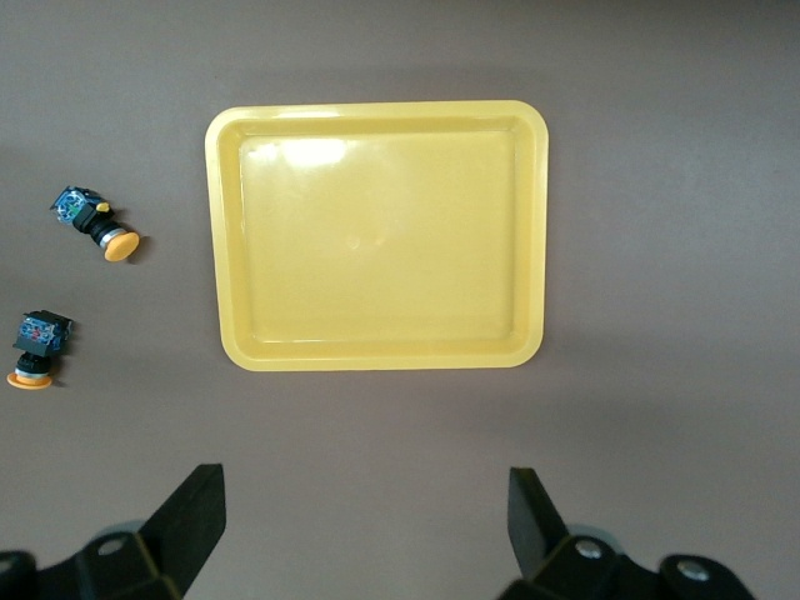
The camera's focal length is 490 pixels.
1. Can you confirm the orange-yellow cap at pixel [120, 246] lies to the right of the end effector? (yes/no)
No.
2. State the distance between the gripper fingertips and the yellow tray at pixel [379, 228].
Roughly 371 millimetres.
3. How far back from the lens is the orange-yellow cap at pixel [120, 246]?
Roughly 489 millimetres.
4. Is it an upward or downward move in the gripper's image to point at the orange-yellow cap at pixel [120, 246]?
Up.
